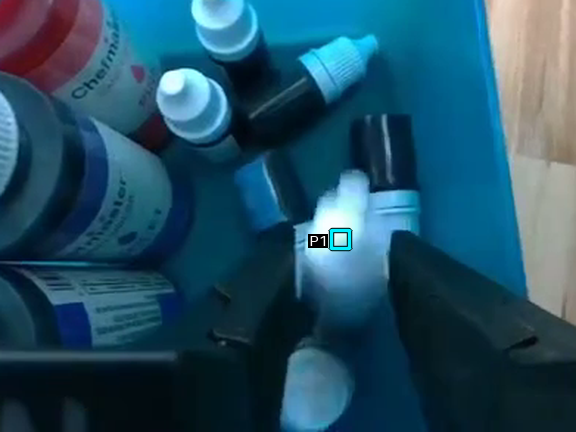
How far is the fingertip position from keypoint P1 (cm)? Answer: 0.4 cm
